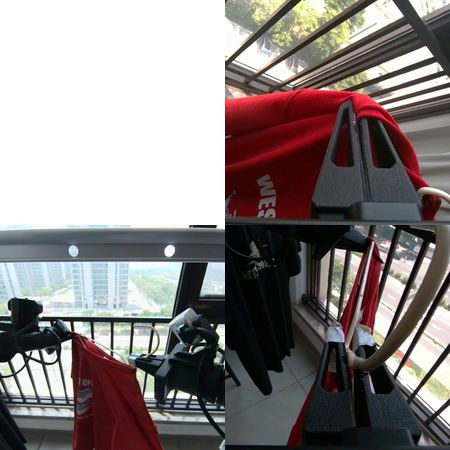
Tell me if the surface at column 230, row 423 is beyond 0.7 metres from the camera.
yep

What is the depth value of the surface at column 250, row 410 in meters? Round it.
1.17 metres

distance from the surface at column 274, row 417 to the surface at column 250, row 410 in meters? Round it.
0.15 metres

How far off is the surface at column 274, row 417 from whoever took this picture in meters? Round it.
1.15 metres

What distance separates the surface at column 248, row 403 from the camera in meters? Round it.
1.19 metres

